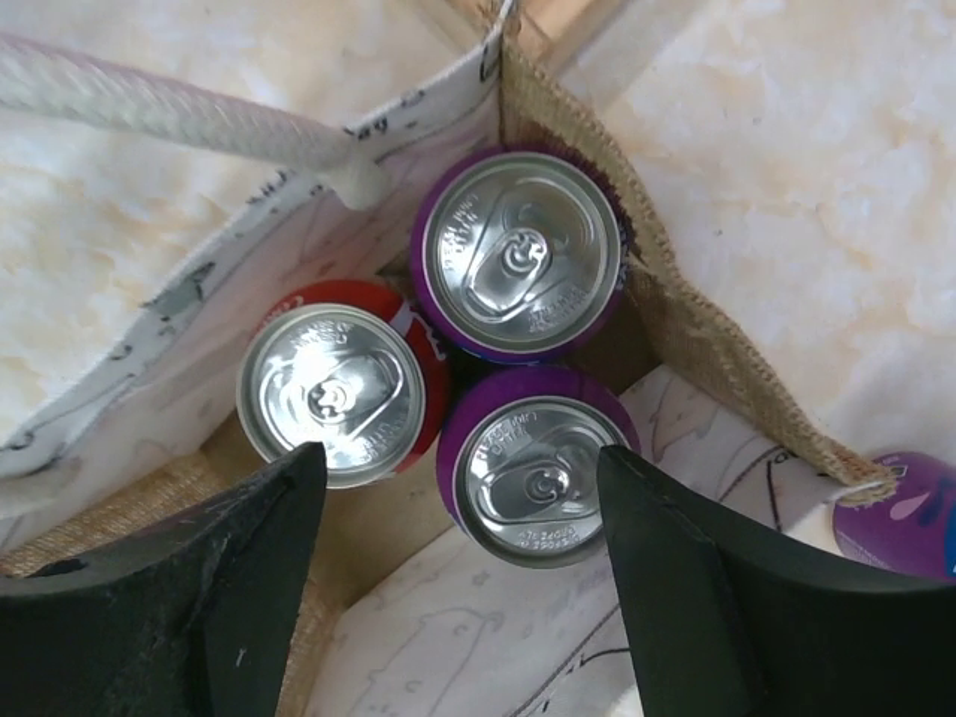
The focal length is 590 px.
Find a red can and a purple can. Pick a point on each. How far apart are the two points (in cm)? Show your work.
Red can: at (344, 372), depth ≈ 16.6 cm
Purple can: at (523, 439), depth ≈ 16.9 cm
Offset across the image ≈ 5.5 cm
Depth offset = 16.9 - 16.6 = 0.3 cm
Straight-line distance = √(offset across the image² + depth offset²) = √(5.5² + 0.3²) = 5.5 cm
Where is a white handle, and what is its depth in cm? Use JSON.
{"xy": [45, 81], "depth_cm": 7.5}
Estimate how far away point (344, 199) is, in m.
0.134
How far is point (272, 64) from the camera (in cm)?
25.8
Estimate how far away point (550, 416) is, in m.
0.167
